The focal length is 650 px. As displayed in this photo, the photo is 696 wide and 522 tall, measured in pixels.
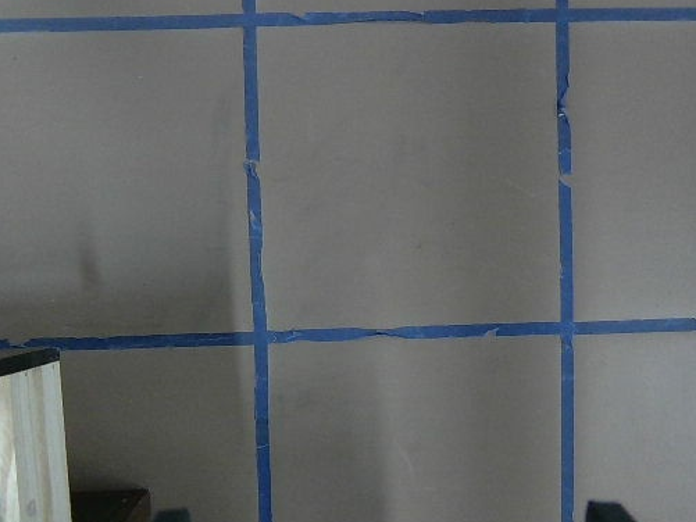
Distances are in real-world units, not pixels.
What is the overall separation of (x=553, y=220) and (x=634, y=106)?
10.7 cm

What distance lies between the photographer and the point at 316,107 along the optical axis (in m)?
0.493

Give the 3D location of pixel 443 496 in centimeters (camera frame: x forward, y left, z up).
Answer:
(50.2, -7.5, -18.5)

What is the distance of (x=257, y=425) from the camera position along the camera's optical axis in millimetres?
493

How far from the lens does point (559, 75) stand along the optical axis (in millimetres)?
502

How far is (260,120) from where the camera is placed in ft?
1.610

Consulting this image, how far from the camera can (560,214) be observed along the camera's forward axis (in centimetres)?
50.4

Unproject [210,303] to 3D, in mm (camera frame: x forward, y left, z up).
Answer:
(490, 105, -32)

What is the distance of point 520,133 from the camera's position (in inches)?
19.74

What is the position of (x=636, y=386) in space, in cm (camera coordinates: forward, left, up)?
(50.9, -22.7, -9.9)

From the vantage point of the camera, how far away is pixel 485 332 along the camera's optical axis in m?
0.502

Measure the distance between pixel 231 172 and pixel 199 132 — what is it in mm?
38

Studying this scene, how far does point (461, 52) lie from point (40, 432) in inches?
15.26

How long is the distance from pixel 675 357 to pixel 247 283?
34.0 centimetres

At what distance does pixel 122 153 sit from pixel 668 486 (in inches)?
19.62

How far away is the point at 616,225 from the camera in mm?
506

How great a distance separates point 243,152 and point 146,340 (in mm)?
162

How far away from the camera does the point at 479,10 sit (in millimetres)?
499
